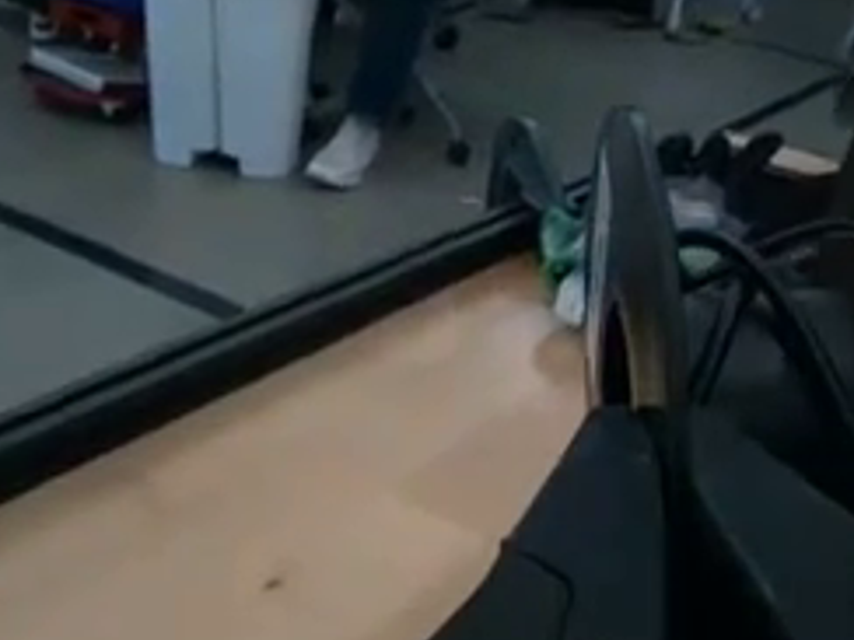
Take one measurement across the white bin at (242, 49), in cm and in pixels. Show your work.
Actual span ≈ 39.1 cm
Opposite edges: (148, 44), (308, 54)
Apparent span = √((308 - 148)² + (54 - 44)²) = 160 px
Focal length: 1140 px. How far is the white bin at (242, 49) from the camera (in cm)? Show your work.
Distance from the camera = focal length · actual span / apparent span = 1140 · 39.1 / 160 = 278.6 cm
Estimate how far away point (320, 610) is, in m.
0.323
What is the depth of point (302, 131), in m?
3.029
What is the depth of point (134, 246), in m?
2.375
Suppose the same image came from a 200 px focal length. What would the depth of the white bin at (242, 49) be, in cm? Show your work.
Distance from the camera = focal length · actual span / apparent span = 200 · 39.1 / 160 = 48.9 cm
